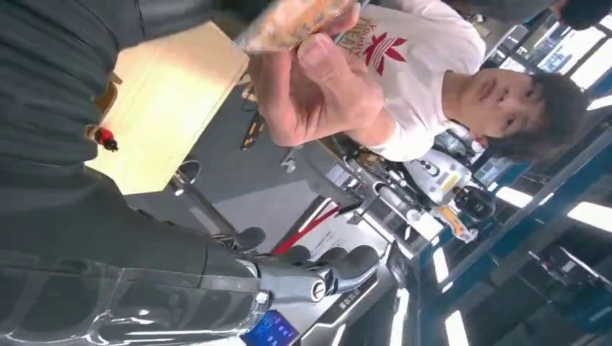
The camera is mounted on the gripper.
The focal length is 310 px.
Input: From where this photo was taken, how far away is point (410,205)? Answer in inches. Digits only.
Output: 76.2
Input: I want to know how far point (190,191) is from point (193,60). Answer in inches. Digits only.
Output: 71.2
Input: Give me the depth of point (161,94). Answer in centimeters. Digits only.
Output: 49.5
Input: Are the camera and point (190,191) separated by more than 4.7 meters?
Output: No.
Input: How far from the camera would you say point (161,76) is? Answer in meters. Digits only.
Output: 0.467
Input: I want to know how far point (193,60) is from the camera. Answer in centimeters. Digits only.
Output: 49.4
